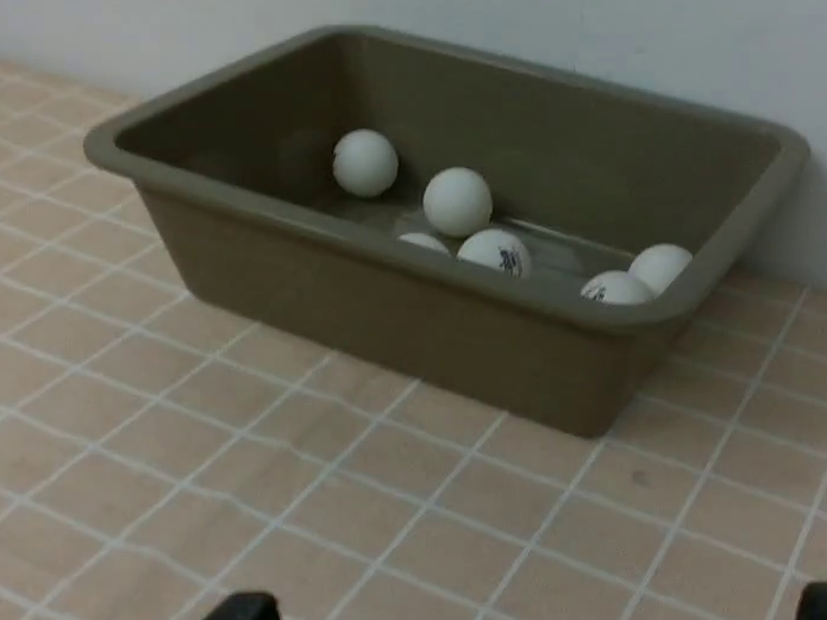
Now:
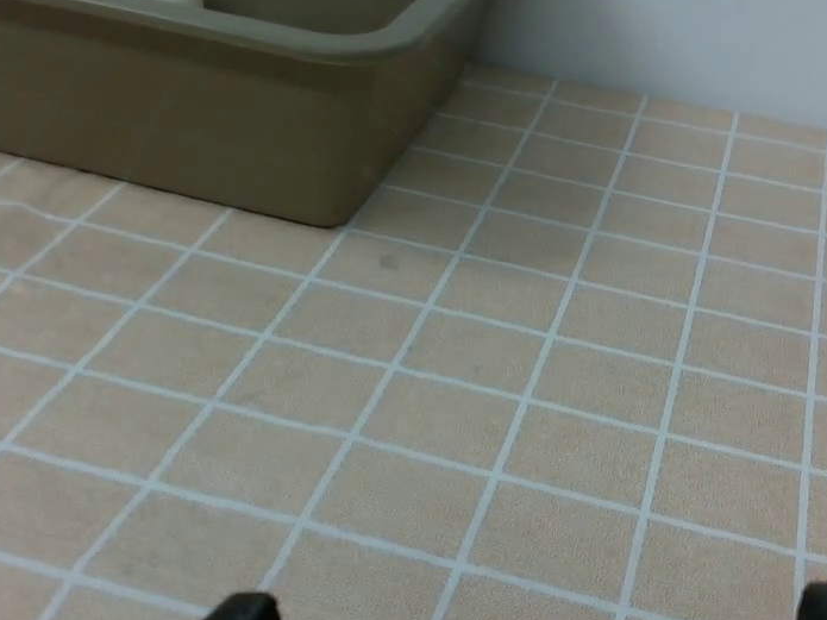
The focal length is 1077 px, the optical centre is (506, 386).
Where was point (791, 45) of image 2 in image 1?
out of view
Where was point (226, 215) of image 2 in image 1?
[502, 419]
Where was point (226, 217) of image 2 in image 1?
[501, 420]
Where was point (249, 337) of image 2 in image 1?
[517, 545]
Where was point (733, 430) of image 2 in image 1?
out of view
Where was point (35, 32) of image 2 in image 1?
[365, 263]
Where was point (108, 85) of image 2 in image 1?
[419, 307]
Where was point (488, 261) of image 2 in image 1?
[733, 484]
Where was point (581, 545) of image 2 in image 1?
out of view
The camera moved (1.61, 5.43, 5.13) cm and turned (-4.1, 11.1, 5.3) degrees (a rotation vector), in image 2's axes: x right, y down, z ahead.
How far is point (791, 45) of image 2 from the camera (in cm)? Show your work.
In image 1: out of view, so can't triangulate
Estimated depth ≈ 55.2 cm
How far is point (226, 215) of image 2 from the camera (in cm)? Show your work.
In image 1: (502, 419)
Lens distortion: small
Corrected for the turn = (502, 419) rotated by (4.1, -11.1, -5.3) degrees = (290, 352)
Parallax in y = 352 − 215 = 137 px
Pixels from centre = 352 − 386 = -34 px
Depth = (focal length × move down − pixels from centre × move ahead) ÷ parallax = (1077 × 5.43 − (-34) × 5.13) ÷ 137 = (5848.11 − (-174.42)) ÷ 137 = 6022.53 ÷ 137 = 44.0 cm
